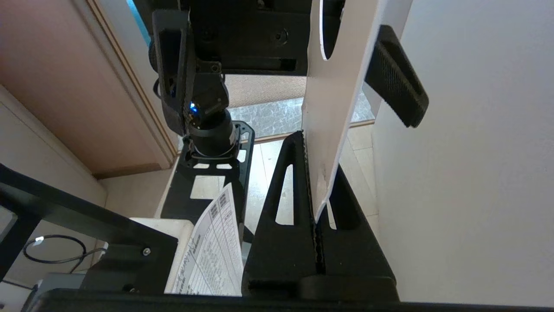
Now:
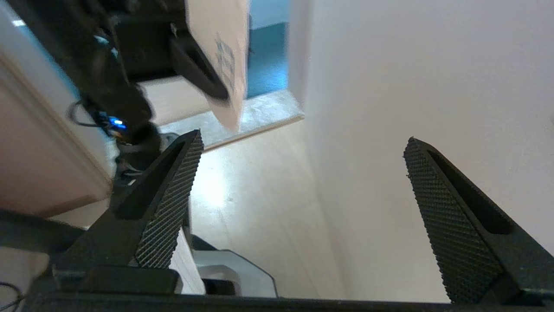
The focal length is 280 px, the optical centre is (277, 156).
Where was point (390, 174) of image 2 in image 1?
[484, 216]
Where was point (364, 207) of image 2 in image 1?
[435, 241]
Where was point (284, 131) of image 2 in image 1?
[350, 134]
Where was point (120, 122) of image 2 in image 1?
[193, 105]
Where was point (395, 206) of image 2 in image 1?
[483, 256]
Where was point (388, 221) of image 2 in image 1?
[467, 269]
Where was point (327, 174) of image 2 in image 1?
[392, 190]
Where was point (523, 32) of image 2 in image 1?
out of view
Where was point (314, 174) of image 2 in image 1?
[375, 186]
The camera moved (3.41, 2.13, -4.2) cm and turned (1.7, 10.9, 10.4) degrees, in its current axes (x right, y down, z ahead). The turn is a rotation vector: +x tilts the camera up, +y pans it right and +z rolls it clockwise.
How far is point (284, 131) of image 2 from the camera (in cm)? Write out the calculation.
Match in image 1: (350, 134)
Lens distortion: small
Corrected for the turn = (350, 134) rotated by (-1.7, -10.9, -10.4) degrees = (291, 135)
Parallax in x = 291 - 284 = 7 px, too small to triangulate
Depth ≈ 135.9 cm
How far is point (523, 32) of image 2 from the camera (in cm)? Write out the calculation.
Match in image 1: out of view, so can't triangulate
Depth ≈ 24.0 cm
